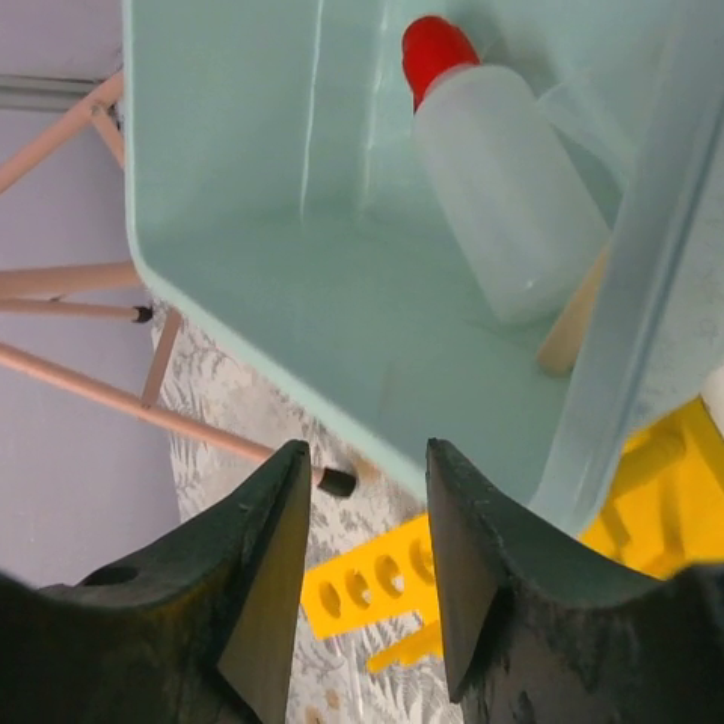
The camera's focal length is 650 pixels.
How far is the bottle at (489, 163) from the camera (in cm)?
27.2
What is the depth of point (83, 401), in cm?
77.4
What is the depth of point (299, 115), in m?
0.372
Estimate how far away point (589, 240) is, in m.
0.258
